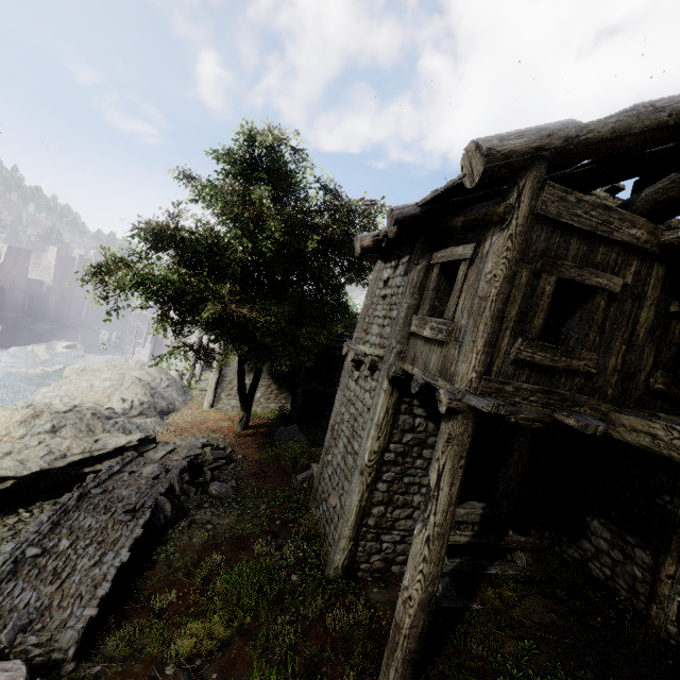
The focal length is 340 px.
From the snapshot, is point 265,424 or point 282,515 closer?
point 282,515

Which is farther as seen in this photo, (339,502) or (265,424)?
(265,424)

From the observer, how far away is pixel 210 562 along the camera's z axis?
7.13 meters

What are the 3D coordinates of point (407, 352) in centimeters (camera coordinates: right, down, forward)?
(130, 23, 654)

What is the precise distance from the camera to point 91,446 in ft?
37.0

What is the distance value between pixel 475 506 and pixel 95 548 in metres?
7.97

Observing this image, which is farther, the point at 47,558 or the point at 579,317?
the point at 47,558

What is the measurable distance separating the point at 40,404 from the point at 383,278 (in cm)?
1385

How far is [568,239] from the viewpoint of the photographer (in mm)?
4684

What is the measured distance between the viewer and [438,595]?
20.3ft

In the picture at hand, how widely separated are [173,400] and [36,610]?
16598mm

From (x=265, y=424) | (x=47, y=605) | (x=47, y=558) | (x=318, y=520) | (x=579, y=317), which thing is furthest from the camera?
(x=265, y=424)

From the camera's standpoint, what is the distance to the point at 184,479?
10094 mm

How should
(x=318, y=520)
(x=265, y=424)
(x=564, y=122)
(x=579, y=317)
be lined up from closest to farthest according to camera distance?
(x=564, y=122) < (x=579, y=317) < (x=318, y=520) < (x=265, y=424)

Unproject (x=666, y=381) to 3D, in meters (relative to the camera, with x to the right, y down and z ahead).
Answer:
(4.94, 0.64, 5.14)

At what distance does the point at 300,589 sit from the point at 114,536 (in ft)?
13.7

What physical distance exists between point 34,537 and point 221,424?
37.3ft

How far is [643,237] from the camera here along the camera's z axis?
484cm

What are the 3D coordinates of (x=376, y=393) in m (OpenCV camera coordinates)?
(0.73, 1.07, 6.78)

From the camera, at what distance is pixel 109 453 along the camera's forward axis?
37.7 ft

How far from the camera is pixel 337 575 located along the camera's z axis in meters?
6.71

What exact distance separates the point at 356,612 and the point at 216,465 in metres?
7.81

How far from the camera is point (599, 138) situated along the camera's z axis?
4.47 metres
